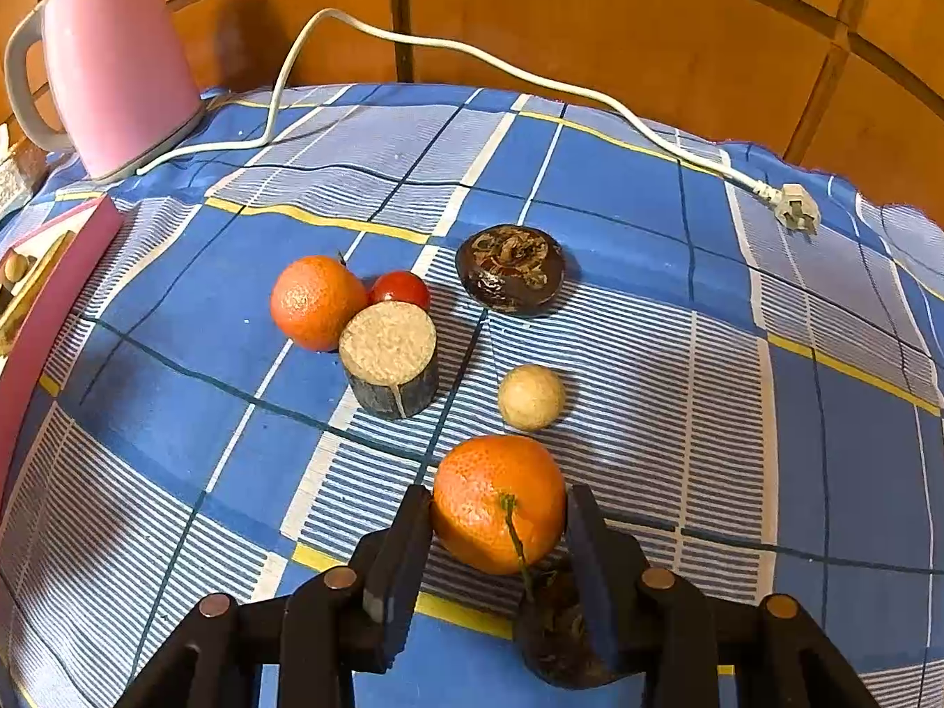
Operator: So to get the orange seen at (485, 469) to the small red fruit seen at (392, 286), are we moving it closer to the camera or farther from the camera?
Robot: Farther
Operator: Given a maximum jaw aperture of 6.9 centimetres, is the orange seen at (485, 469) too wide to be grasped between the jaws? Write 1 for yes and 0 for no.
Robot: 0
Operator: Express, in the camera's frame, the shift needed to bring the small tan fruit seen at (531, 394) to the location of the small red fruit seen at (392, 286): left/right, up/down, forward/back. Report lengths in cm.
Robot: Left by 5 centimetres, then up by 4 centimetres, then forward by 2 centimetres
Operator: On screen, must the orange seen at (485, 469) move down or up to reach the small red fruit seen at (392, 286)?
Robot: Up
